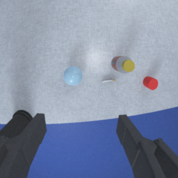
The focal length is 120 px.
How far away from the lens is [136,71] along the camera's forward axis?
38.5 cm

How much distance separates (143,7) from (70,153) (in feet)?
4.91

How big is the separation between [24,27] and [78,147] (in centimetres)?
129.6

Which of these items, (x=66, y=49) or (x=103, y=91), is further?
(x=103, y=91)

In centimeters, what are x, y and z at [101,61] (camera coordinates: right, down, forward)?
(3.9, -8.7, 37.1)

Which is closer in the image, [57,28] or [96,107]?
[57,28]

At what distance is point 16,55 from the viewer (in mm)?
350

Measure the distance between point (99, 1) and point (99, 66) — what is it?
0.726ft

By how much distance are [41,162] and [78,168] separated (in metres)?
0.52

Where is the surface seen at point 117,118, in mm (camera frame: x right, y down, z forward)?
(295, 307, 1196)

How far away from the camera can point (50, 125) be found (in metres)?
1.18

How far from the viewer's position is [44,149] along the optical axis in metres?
1.28

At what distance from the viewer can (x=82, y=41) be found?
1.156 feet

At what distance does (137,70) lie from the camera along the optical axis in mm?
384

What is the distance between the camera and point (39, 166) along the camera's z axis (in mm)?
1371

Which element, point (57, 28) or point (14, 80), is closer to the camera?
point (57, 28)

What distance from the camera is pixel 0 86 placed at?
37.5 cm
